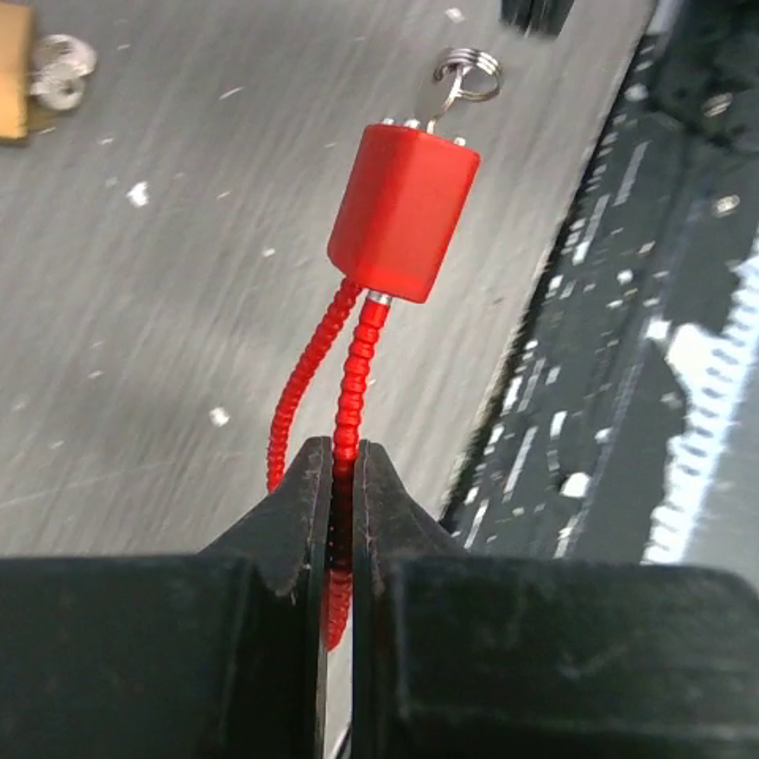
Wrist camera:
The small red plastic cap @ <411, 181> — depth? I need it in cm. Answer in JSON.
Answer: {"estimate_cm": 11.3}
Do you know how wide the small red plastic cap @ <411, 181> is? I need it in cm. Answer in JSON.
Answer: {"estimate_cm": 2.2}
